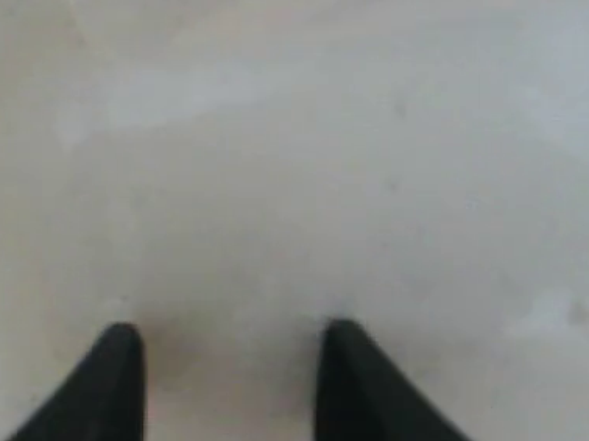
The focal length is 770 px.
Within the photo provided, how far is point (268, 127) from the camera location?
0.110 metres

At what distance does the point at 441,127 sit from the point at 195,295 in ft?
0.151

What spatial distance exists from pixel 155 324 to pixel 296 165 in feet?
0.118

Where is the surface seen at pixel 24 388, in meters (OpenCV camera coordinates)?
(-0.047, 0.029, 0.133)

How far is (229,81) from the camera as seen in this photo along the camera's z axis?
10.8cm

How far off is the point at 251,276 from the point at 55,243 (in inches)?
1.27

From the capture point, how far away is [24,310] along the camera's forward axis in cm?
12.7

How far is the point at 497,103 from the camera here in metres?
0.105

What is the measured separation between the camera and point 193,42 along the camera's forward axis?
107 millimetres

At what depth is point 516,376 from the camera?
119 millimetres

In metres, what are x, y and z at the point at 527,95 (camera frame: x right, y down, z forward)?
(0.031, -0.017, 0.104)

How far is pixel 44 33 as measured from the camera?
0.109 m

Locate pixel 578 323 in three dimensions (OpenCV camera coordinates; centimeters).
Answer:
(4.0, 1.4, 11.4)

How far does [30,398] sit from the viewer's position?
0.437ft

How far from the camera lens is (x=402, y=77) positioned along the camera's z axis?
0.105 metres

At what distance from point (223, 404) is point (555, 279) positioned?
0.181 feet

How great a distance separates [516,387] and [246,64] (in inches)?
2.45

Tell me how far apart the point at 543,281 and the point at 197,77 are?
5.7 cm
